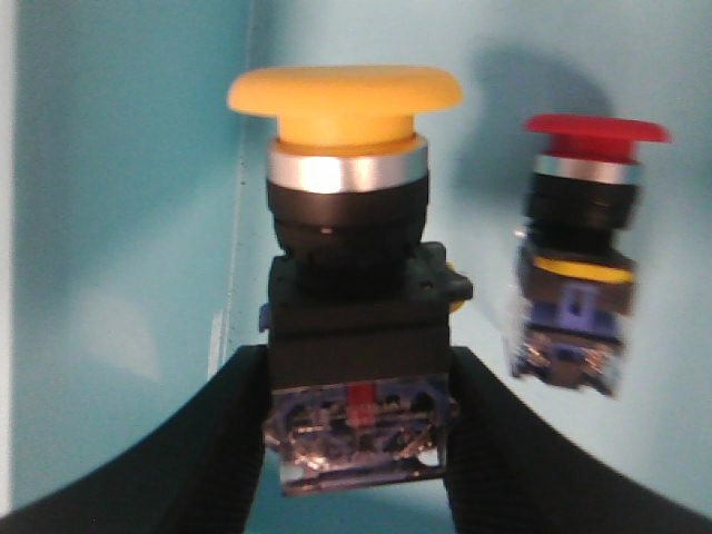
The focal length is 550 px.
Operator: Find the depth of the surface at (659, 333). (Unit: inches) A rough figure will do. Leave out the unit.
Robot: 7
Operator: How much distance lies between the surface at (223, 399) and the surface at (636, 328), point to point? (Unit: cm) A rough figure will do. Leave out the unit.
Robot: 15
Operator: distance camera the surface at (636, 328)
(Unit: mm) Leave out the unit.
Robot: 188
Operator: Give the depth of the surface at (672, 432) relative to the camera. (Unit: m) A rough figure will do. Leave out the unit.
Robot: 0.19
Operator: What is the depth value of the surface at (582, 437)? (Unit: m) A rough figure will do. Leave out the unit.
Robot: 0.20
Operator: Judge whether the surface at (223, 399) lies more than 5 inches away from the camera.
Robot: No.
